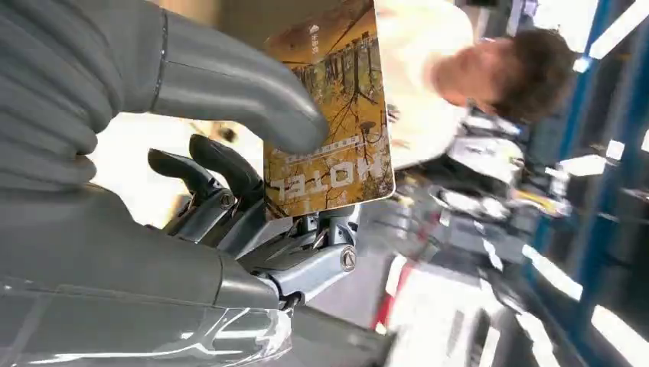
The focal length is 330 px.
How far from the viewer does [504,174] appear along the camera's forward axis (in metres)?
1.883

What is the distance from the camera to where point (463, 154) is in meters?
2.005

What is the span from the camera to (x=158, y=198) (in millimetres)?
451

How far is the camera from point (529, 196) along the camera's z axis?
1.986 meters

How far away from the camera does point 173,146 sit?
457 mm

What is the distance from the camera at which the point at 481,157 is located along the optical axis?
1.950 metres

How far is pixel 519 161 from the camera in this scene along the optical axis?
6.195 ft

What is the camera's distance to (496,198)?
1907 mm
